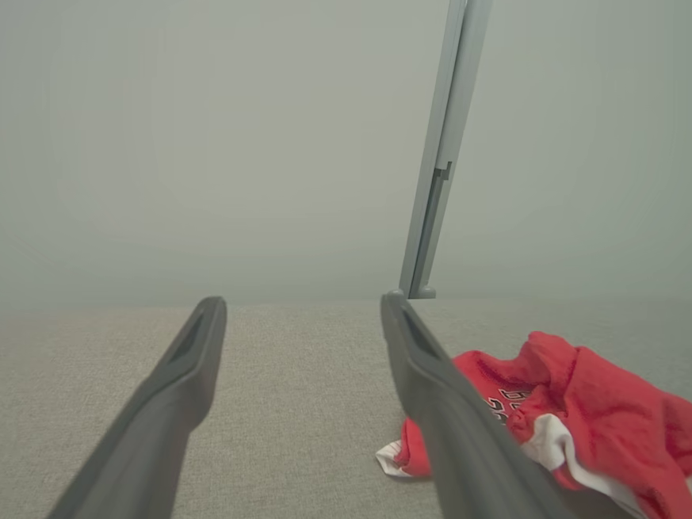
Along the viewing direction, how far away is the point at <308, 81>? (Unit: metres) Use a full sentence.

The range from the camera to the point at <308, 81> is 0.634 metres.

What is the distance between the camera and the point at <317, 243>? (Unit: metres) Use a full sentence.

Seen from the camera, the point at <317, 243> lies at a depth of 0.745 metres.

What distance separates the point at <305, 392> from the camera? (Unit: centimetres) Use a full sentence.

Along the camera's viewing axis, the point at <305, 392> is 31.3 centimetres out.

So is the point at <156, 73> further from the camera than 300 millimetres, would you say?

Yes

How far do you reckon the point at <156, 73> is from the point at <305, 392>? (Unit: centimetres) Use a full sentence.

The straight-line distance between the point at <156, 73> and the point at <305, 392> is 52.9 centimetres.

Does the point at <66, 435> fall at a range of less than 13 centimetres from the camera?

No

